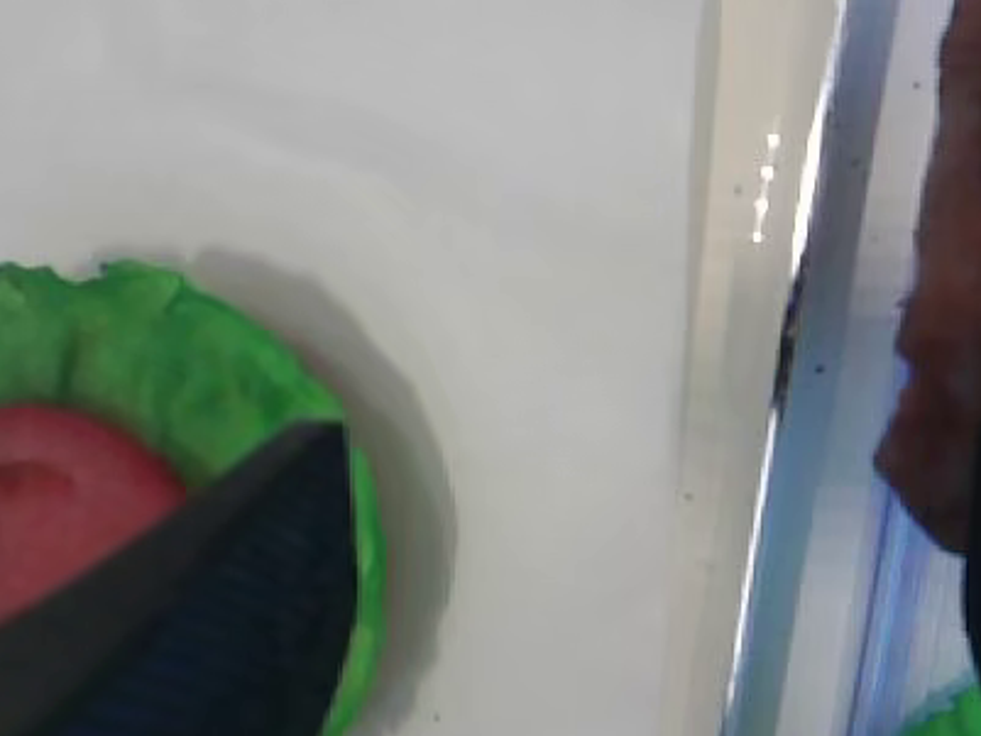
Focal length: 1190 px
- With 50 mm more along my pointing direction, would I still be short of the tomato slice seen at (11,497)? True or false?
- true
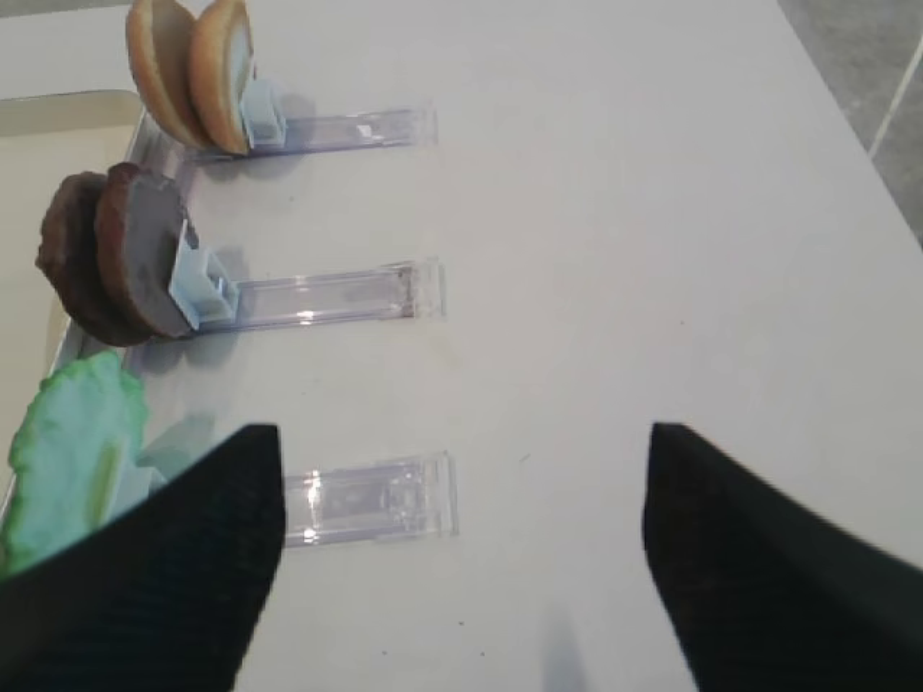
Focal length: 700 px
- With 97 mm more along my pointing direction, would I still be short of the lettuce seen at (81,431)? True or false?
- true
